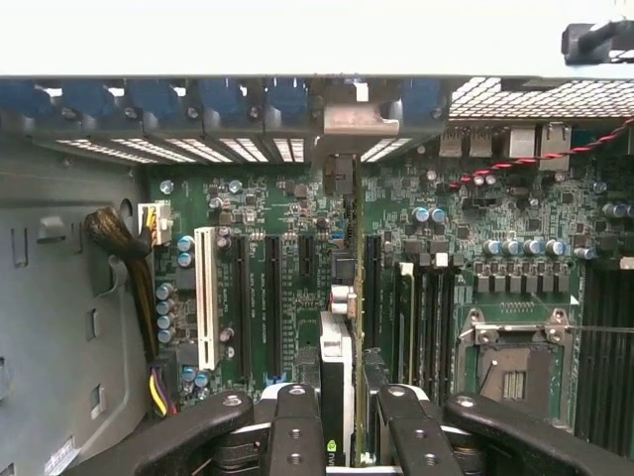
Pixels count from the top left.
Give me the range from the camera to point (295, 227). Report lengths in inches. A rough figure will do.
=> approx. 10 in
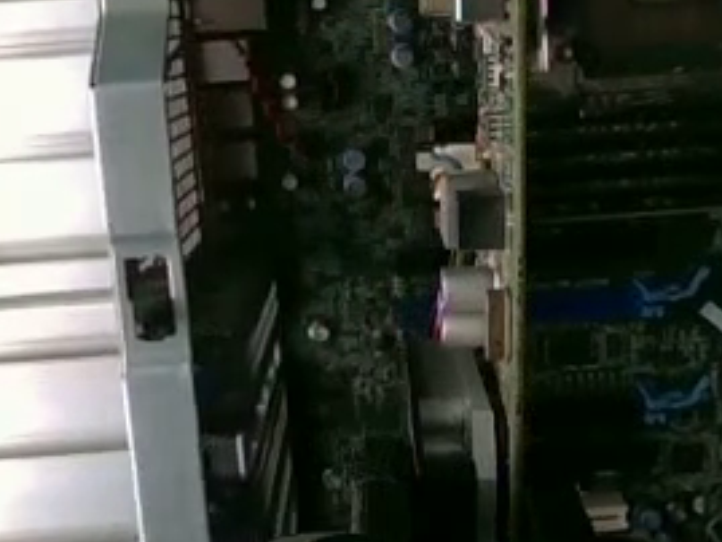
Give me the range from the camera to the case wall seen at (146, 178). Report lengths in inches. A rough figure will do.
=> approx. 9 in
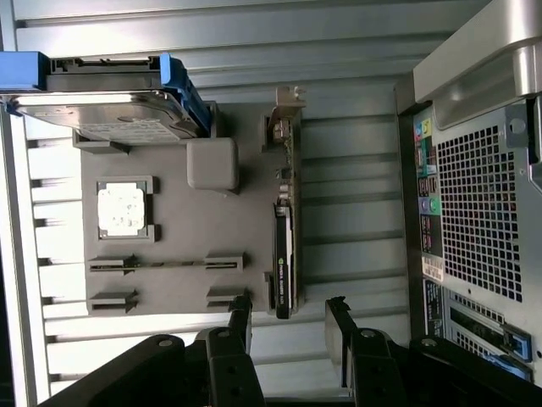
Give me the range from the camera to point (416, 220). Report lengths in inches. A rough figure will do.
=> approx. 13 in
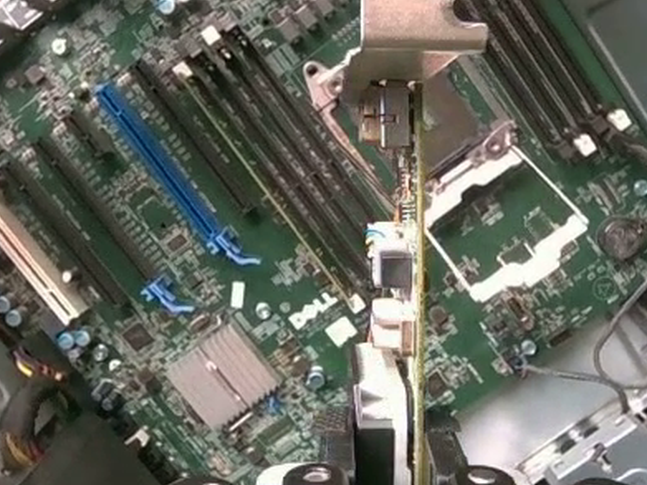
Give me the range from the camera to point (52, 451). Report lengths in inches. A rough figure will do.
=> approx. 11 in
